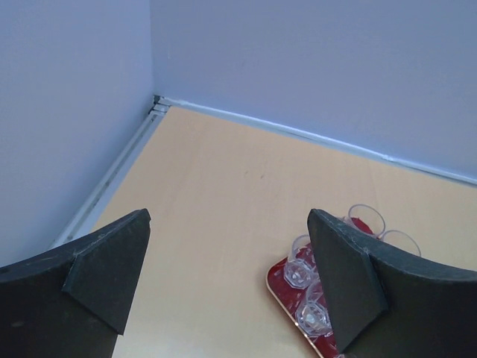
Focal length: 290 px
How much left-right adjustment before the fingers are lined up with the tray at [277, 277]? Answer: right 6.3 centimetres
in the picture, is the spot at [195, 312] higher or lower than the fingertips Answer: lower
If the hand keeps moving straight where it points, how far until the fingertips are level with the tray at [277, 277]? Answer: approximately 8.8 centimetres
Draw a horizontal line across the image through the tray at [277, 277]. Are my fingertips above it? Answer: yes
